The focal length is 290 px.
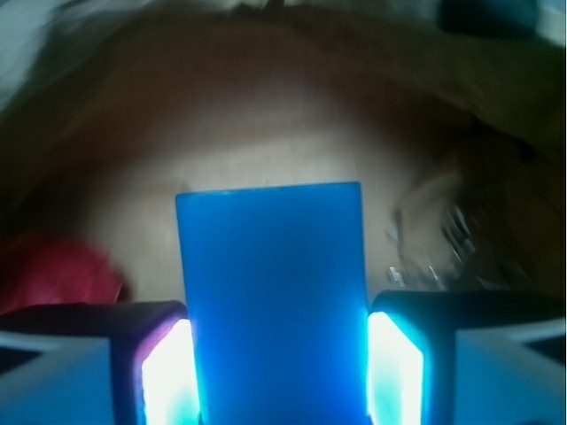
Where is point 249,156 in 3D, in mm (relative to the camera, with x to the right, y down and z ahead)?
(-10, -31, 148)

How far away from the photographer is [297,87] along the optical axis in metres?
0.143

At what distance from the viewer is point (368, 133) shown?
0.147 metres

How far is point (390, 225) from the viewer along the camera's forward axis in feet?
0.491

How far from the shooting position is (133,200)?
5.82 inches

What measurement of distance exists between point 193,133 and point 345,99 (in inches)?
3.05

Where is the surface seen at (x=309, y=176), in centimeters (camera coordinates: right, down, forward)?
(2.1, -2.1, 15.0)

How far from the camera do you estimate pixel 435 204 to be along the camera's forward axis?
0.491 ft

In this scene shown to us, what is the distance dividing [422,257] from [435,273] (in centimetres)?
1.1

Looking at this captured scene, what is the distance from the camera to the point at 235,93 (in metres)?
0.143

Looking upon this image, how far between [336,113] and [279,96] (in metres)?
0.030

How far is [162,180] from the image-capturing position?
14.8cm

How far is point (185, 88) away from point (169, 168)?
0.134 feet

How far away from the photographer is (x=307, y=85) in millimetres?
143

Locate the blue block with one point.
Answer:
(269, 284)
